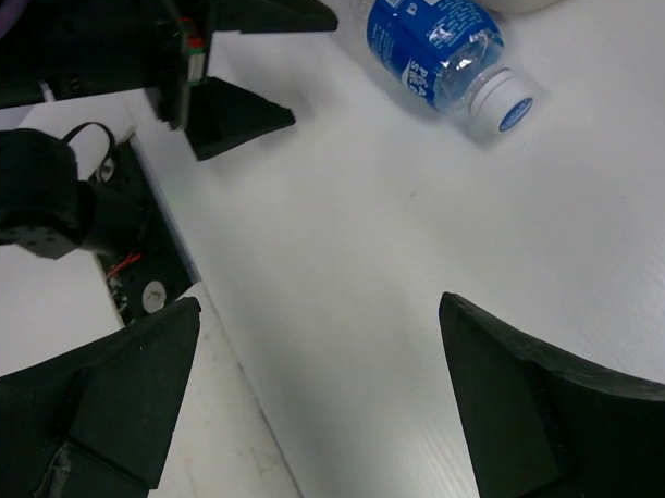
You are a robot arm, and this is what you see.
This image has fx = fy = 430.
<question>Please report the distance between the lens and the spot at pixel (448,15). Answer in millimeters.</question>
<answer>~248 millimeters</answer>
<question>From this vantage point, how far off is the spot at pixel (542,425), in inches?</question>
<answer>~3 inches</answer>
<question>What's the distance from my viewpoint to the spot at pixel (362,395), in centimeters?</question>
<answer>~29 centimeters</answer>
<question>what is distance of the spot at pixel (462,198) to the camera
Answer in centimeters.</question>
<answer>~29 centimeters</answer>
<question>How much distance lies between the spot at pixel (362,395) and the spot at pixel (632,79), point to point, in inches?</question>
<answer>~10 inches</answer>
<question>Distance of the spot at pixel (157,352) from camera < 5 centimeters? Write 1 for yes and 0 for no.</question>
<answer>0</answer>
